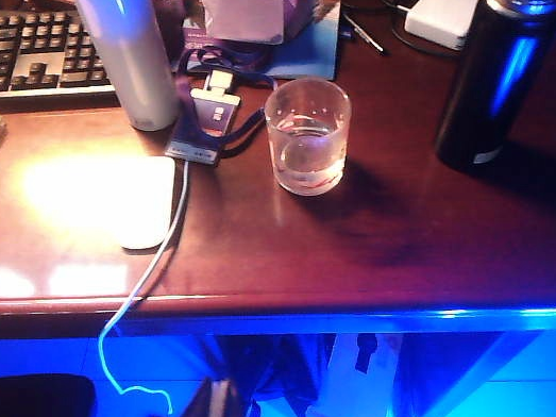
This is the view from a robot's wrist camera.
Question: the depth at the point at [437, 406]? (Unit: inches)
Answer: Approx. 39.5 in.

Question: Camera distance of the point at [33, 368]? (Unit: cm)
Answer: Approx. 126.2 cm.

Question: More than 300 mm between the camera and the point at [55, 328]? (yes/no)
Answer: Yes.

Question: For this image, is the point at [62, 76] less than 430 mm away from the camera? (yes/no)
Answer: No.

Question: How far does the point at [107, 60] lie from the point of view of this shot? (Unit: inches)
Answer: Approx. 18.7 in.

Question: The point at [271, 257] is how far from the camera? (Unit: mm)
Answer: Approx. 460 mm.

